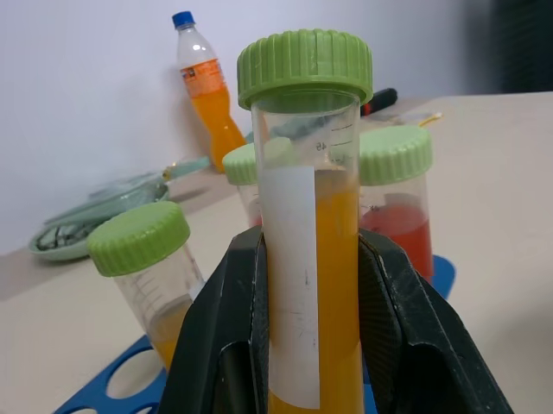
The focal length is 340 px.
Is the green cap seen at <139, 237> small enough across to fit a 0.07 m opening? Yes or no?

Yes.

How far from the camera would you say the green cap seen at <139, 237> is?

Approx. 0.115 m.

